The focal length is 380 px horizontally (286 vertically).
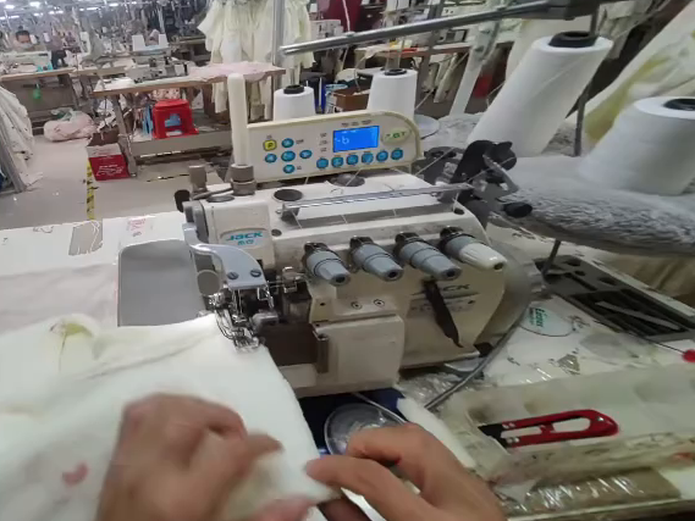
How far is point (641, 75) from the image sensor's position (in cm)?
64.8

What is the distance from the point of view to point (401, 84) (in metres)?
0.529

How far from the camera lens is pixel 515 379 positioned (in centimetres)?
48.3

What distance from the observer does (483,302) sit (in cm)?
41.9

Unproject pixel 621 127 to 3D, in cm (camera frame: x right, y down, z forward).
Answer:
(22.9, -16.5, 45.1)

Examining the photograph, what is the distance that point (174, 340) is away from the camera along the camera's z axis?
28.9cm

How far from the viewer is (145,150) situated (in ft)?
8.860

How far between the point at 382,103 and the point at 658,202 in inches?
11.04

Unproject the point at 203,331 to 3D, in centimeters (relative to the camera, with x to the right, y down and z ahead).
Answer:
(-10.4, 7.5, 29.8)

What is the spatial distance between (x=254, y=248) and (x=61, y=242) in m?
0.463

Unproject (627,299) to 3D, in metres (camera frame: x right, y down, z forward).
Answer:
(0.282, 0.043, 0.623)

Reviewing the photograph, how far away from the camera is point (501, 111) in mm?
528

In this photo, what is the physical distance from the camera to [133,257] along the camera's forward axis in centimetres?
37.3

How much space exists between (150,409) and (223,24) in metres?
3.002

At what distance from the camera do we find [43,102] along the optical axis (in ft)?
9.117

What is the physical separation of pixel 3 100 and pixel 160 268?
2.496 metres
